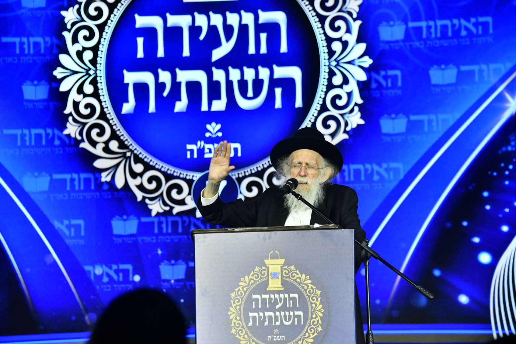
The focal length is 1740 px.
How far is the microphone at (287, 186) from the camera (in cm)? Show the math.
Opposite edges: (296, 178), (282, 194)
Real span across the line of sight ≈ 8.7 cm
Span in pixels = √((296 - 282)² + (194 - 178)²) = 21 px
Distance from the camera = focal length × real span / span in pixels = 1740 × 8.7 / 21 = 720.9 cm
